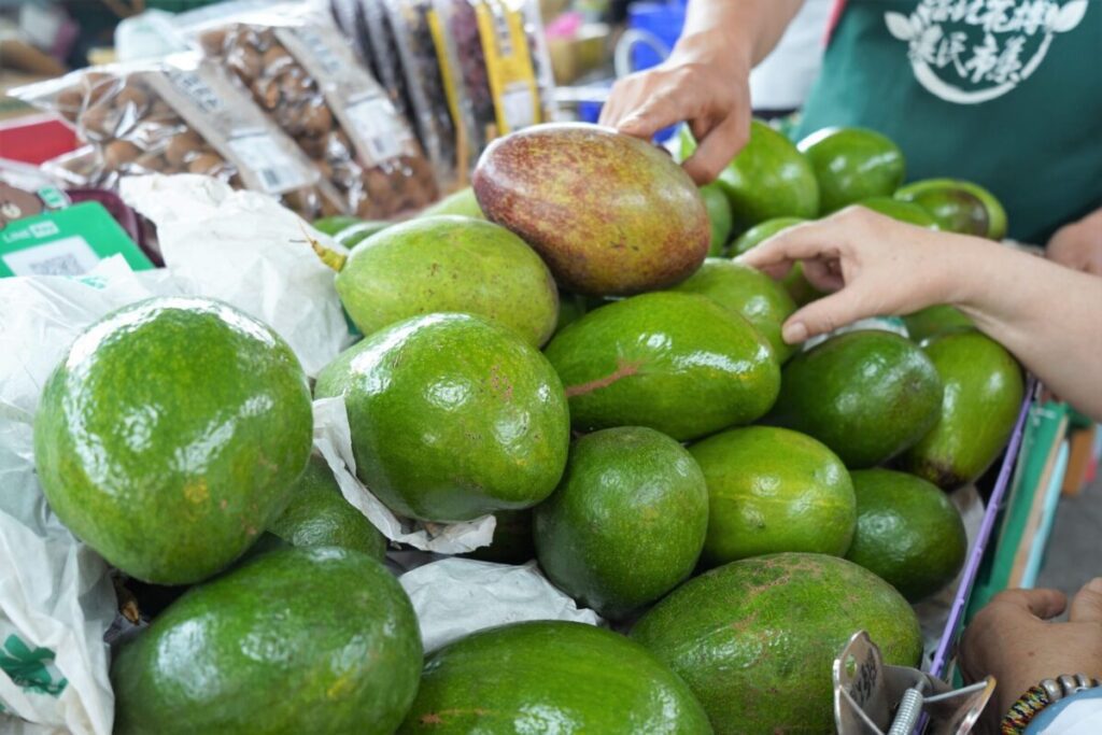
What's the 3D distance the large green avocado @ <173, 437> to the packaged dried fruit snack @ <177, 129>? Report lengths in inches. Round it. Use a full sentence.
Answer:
The packaged dried fruit snack @ <177, 129> lies at a distance from the large green avocado @ <173, 437> of about 23 in.
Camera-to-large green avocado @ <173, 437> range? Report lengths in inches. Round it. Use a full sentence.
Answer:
The image puts the large green avocado @ <173, 437> at a depth of 18 in.
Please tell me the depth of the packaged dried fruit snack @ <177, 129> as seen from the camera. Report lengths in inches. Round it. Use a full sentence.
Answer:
The packaged dried fruit snack @ <177, 129> is at a depth of 38 in.
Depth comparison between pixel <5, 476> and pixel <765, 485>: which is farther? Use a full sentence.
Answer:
Looking at pixel <5, 476> and pixel <765, 485>, the one further back is pixel <765, 485>.
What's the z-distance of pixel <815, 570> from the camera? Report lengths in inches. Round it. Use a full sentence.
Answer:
By my estimate, pixel <815, 570> is 22 in from the camera.
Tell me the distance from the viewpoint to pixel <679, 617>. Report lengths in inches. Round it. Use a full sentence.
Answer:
In camera coordinates, pixel <679, 617> has a depth of 22 in.
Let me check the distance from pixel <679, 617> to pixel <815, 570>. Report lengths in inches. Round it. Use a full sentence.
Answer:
A string stretched from pixel <679, 617> to pixel <815, 570> would measure 3 in.
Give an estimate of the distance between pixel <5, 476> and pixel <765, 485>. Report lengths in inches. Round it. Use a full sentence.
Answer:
Measured in 3D, the distance from pixel <5, 476> to pixel <765, 485> is 13 in.
